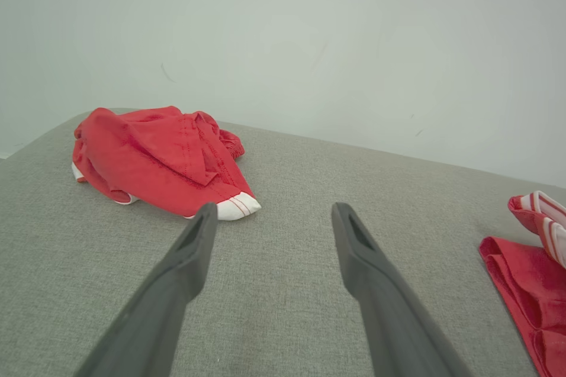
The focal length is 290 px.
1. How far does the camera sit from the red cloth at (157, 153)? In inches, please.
Roughly 10.0 inches
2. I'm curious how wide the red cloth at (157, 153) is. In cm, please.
Roughly 14.8 centimeters
